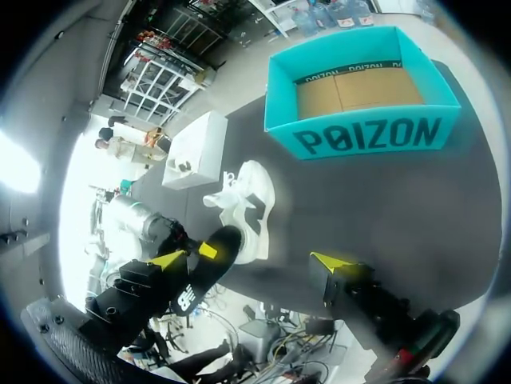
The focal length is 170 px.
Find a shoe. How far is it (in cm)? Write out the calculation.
Position in the image: (245, 199)
Opposite edges: (228, 172), (268, 252)
Apparent size = √((268 - 228)² + (252 - 172)²) = 89 px
Physical size ≈ 24.1 cm
Distance = focal length × physical size / apparent size = 170 × 24.1 / 89 = 46.0 cm
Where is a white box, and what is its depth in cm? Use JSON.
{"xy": [201, 154], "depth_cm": 58.6}
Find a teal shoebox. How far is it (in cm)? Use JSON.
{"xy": [361, 91], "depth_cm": 32.7}
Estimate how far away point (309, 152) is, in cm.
37.4
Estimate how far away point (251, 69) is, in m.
2.078
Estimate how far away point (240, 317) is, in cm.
131.2
